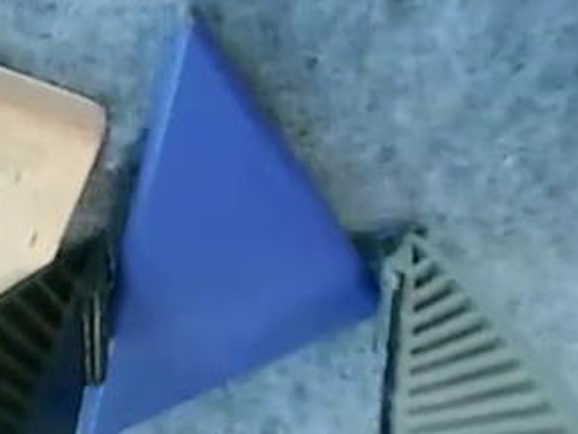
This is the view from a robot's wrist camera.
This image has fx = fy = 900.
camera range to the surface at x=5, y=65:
10.3 cm
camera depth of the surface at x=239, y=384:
13.3 cm
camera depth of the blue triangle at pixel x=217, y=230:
11.3 cm
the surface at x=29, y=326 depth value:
10.4 cm
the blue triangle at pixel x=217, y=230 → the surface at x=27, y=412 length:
3.2 cm
